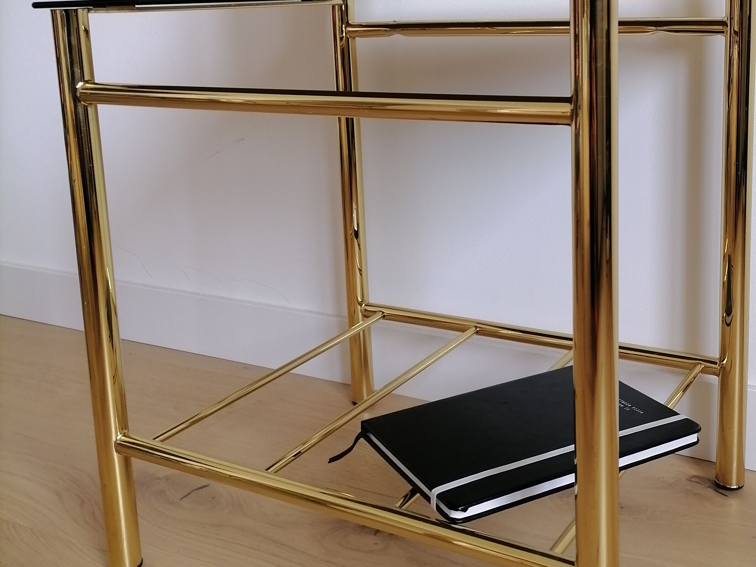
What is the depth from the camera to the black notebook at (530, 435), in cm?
71.0
